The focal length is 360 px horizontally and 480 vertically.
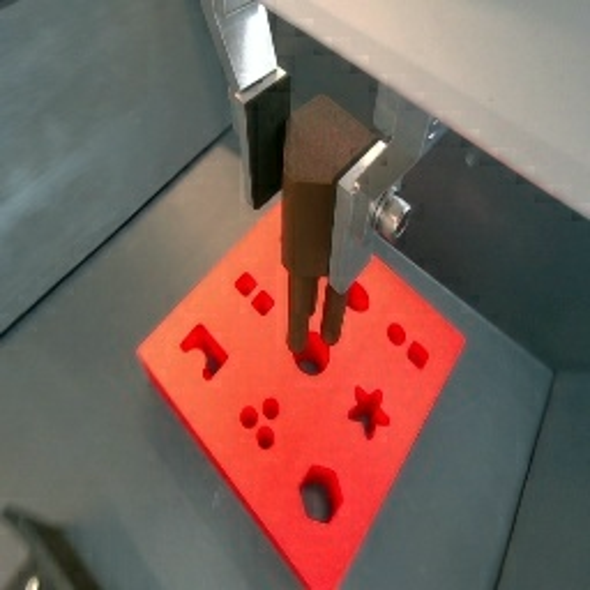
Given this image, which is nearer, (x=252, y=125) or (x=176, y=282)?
(x=252, y=125)

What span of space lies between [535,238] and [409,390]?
7.23 inches

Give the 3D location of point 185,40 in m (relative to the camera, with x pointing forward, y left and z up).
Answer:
(0.499, 0.144, 0.268)

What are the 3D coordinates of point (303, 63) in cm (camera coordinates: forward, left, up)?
(44.5, -1.9, 21.6)

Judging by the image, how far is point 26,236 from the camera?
0.392m

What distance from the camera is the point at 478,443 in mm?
369

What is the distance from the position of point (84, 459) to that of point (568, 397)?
1.622ft

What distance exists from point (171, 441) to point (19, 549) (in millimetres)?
137

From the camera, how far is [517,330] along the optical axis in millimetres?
414

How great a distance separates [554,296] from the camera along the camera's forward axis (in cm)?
37.7

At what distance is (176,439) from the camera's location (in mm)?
352

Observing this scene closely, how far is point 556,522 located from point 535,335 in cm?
15.2

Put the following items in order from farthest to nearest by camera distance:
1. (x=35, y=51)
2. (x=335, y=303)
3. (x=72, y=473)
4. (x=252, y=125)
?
1. (x=35, y=51)
2. (x=72, y=473)
3. (x=335, y=303)
4. (x=252, y=125)

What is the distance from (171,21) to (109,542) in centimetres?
47.7

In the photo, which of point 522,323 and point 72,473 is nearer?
point 72,473

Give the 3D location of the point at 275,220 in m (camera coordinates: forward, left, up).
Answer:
(0.408, 0.014, 0.064)

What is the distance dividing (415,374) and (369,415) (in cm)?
5.3

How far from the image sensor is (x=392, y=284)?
0.383 meters

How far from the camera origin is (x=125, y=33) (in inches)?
17.83

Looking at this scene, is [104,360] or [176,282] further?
[176,282]

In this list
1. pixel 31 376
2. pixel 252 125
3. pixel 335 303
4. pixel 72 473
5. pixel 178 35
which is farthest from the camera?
pixel 178 35

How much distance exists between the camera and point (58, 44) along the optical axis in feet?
1.349

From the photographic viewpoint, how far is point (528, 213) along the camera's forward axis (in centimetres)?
36.2
